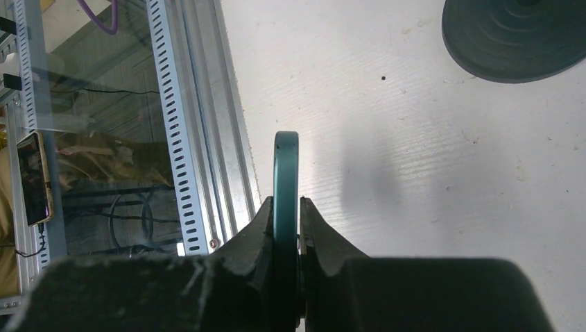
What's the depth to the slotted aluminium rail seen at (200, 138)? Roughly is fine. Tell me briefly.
Maybe 38 cm.
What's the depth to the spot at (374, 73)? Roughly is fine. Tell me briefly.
Maybe 28 cm.
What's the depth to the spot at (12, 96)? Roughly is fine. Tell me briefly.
Maybe 62 cm.
